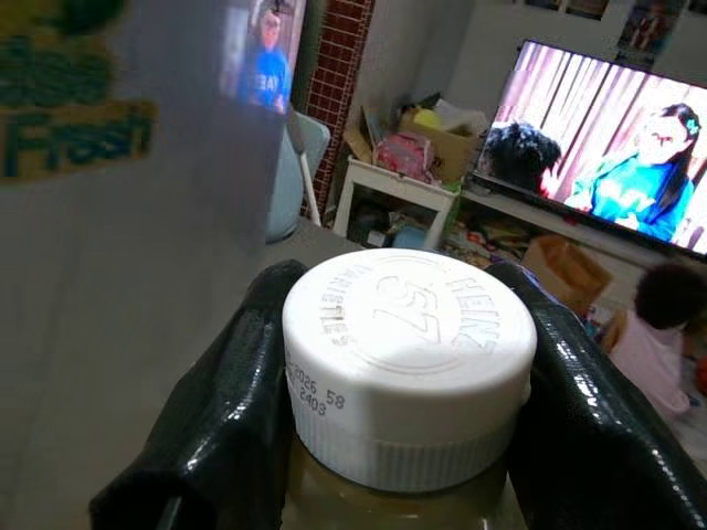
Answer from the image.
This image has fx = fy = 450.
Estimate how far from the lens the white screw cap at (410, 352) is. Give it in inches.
2.3 in
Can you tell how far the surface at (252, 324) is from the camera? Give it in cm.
6.7 cm
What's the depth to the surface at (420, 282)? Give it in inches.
2.8 in
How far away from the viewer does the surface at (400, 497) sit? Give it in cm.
6.3 cm
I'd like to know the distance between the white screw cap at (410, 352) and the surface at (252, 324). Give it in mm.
24 mm
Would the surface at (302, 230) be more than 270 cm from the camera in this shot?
nope
